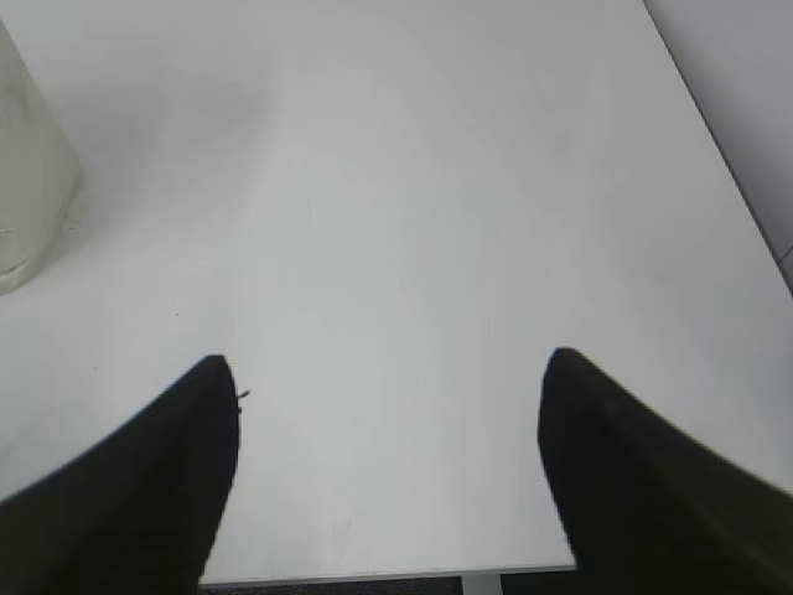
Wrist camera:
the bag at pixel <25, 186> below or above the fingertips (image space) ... Above.
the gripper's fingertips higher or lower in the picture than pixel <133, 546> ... Higher.
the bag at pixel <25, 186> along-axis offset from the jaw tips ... 11 in.
